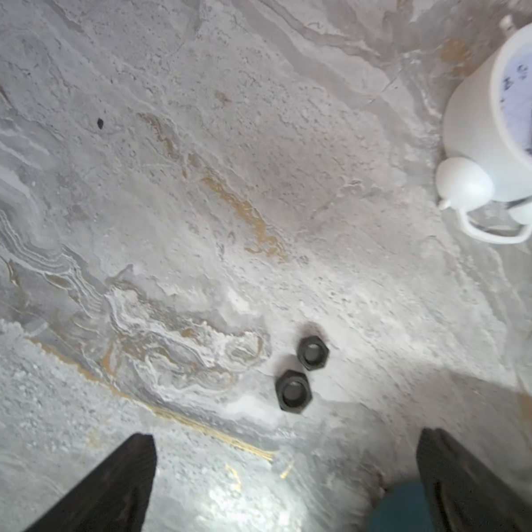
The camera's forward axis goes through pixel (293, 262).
How far and in which direction is the nut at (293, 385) from the gripper's fingertips? Give it as x, y, z in inches using camera axes x right, y down, z forward. -> [0.1, 0.6, 3.4]
